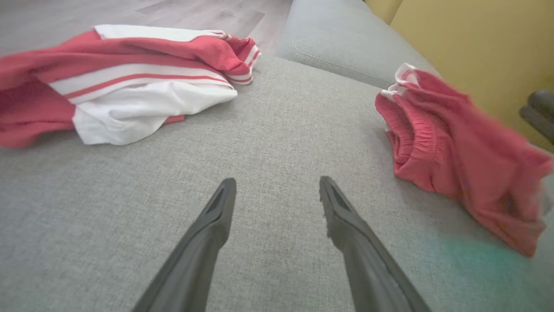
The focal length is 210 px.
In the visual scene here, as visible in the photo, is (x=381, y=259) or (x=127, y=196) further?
(x=127, y=196)

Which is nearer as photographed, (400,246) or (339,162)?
(400,246)

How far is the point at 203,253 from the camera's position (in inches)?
2.65

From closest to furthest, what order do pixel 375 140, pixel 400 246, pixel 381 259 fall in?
1. pixel 381 259
2. pixel 400 246
3. pixel 375 140

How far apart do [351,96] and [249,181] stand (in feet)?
0.73

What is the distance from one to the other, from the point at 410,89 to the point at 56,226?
290mm

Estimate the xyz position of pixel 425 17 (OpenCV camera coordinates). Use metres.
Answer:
(0.692, -0.689, 0.951)

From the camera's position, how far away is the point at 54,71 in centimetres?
13.6

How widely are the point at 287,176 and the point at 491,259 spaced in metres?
0.19

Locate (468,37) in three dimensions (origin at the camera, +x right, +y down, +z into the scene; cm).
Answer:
(64.9, -43.6, 68.2)

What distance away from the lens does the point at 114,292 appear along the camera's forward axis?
4.45 inches

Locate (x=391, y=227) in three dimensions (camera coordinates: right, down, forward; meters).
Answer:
(0.094, 0.051, 0.172)

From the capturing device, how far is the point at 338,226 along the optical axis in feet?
0.27

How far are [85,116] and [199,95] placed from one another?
0.285 feet

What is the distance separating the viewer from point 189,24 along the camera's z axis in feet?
4.49

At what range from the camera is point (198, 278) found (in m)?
0.06

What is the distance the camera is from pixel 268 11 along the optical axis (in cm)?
210.4

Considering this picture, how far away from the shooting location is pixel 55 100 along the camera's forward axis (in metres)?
0.15

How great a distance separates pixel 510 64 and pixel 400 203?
0.68 m

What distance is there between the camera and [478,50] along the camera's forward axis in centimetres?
62.8

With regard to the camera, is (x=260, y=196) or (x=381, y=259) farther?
(x=260, y=196)

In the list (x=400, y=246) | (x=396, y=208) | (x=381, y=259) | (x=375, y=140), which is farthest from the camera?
(x=375, y=140)

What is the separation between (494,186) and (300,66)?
300mm
